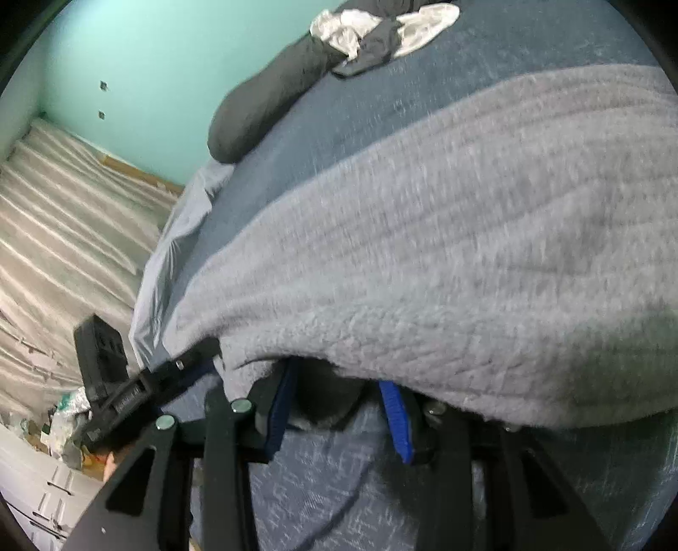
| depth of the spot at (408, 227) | 0.134 m |
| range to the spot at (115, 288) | 1.163 m |
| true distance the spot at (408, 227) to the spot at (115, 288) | 1.737 m |
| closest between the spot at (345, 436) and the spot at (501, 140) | The spot at (501, 140) |
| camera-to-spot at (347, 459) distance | 0.118 m |
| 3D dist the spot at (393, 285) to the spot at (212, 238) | 0.689 m |
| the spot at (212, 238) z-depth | 0.678 m |
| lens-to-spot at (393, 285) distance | 0.129 m |
